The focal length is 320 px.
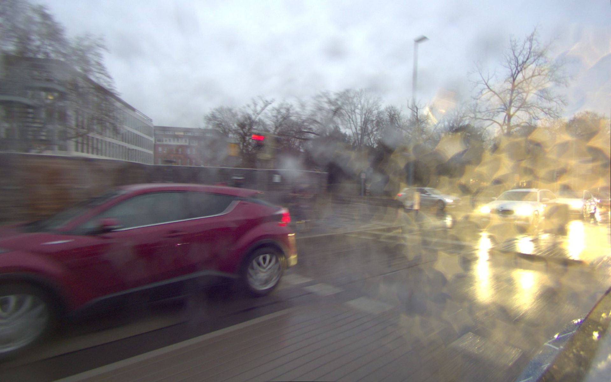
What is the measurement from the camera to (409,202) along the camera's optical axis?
1614cm

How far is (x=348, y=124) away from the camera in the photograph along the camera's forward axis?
23.5 m

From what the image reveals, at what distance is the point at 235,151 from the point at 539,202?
1370 cm

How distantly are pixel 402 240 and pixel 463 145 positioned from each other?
34502 millimetres

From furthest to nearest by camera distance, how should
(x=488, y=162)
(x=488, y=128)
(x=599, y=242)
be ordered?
(x=488, y=162), (x=488, y=128), (x=599, y=242)

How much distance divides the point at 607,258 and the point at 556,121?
36808 millimetres

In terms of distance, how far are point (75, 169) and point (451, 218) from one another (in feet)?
67.4

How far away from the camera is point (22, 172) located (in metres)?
8.03

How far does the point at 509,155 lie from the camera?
46486 millimetres

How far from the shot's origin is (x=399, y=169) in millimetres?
39399

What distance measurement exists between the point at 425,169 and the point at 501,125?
408 inches

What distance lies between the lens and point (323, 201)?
21783 millimetres

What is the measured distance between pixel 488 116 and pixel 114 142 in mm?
69157

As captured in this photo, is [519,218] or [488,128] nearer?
[519,218]

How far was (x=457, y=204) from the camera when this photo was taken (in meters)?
21.2

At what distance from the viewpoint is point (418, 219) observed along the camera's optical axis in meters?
14.8

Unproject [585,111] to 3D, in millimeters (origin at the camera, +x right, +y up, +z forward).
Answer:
(40227, 10274, 44749)

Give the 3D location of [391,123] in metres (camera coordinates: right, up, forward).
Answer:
(10.92, 7.41, 38.15)

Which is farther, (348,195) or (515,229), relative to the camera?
(348,195)

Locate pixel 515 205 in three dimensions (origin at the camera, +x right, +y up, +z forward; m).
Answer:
(8.25, -0.67, 12.19)

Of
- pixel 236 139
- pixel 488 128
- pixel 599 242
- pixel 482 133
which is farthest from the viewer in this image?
pixel 488 128

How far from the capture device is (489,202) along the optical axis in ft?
43.4

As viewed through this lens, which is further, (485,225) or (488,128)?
(488,128)
